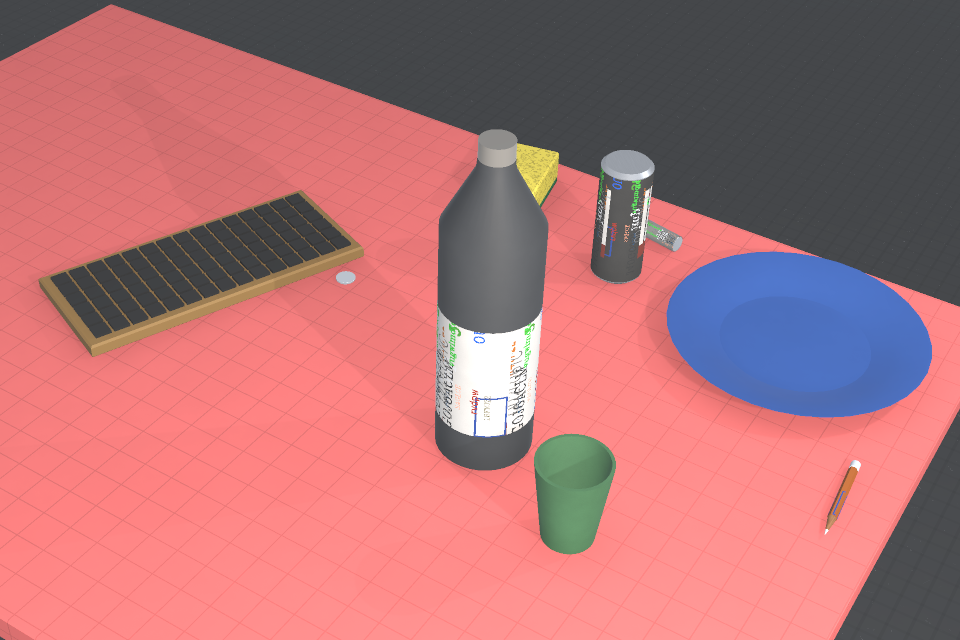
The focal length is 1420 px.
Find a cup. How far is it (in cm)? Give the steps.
Pixel: (568, 507)
Edges: (575, 434), (575, 553)
Size in the image = 553 - 434 = 119 px
Physical size ≈ 9.8 cm
Depth = focal length × physical size / size in the image = 1420 × 9.8 / 119 = 116.9 cm
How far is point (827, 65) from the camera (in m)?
3.504
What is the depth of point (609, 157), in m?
1.402
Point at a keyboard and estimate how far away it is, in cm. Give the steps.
Pixel: (197, 271)
Edges: (63, 318), (337, 225)
Size in the image = √((337 - 63)² + (318 - 225)²) = 289 px
Physical size ≈ 30.0 cm
Depth = focal length × physical size / size in the image = 1420 × 30.0 / 289 = 147.4 cm
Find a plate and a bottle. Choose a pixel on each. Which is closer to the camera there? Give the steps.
Plate: at (799, 334), depth ≈ 140.1 cm
Bottle: at (489, 311), depth ≈ 113.3 cm
Depths: 113.3 < 140.1
Closer to the camera: bottle
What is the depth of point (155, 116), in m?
1.692
